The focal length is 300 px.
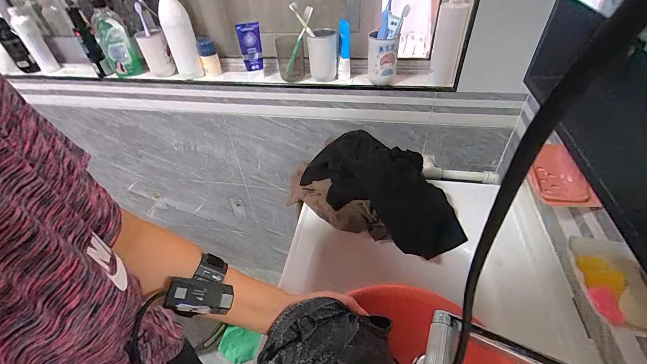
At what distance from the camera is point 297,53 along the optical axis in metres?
0.870

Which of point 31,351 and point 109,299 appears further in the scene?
point 109,299

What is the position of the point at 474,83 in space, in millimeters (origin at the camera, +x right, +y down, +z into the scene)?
(519, -339, 1042)

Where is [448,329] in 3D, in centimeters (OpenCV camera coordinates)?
(12.9, 15.2, 31.2)

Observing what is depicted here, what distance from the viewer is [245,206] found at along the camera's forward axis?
1253mm

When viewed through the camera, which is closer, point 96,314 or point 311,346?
point 96,314

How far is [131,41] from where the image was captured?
906mm

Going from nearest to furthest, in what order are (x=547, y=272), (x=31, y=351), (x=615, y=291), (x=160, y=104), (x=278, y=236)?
(x=31, y=351), (x=615, y=291), (x=547, y=272), (x=160, y=104), (x=278, y=236)

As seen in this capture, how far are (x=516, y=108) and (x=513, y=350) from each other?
2.256ft

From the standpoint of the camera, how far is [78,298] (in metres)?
0.243

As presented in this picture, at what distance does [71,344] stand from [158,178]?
110.3 centimetres

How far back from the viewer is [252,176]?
112.0cm

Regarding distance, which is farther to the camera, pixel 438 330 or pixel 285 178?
pixel 285 178

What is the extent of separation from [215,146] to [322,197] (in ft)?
1.825

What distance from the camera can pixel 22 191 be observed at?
0.726ft

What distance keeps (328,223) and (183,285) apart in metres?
0.390

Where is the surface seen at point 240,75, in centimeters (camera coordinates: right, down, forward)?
(-24.9, -31.9, 91.2)

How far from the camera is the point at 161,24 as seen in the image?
83.8 cm

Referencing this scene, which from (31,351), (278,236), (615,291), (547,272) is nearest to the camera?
(31,351)

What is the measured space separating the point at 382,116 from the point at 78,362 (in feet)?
2.656

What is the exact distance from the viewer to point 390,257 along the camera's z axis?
0.654 m

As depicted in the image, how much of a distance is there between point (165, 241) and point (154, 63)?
2.511ft

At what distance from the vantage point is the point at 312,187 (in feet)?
2.271
